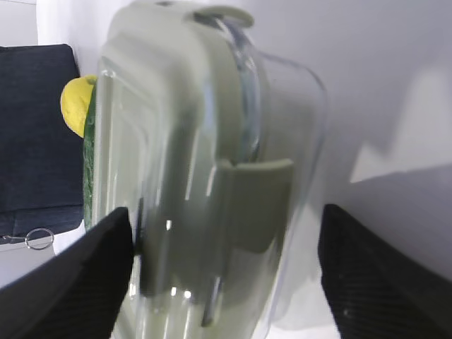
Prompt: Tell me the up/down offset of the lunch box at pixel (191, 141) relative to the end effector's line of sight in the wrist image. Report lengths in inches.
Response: up by 1.6

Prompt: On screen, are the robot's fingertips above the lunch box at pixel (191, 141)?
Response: no

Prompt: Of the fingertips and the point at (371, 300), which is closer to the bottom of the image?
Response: the point at (371, 300)

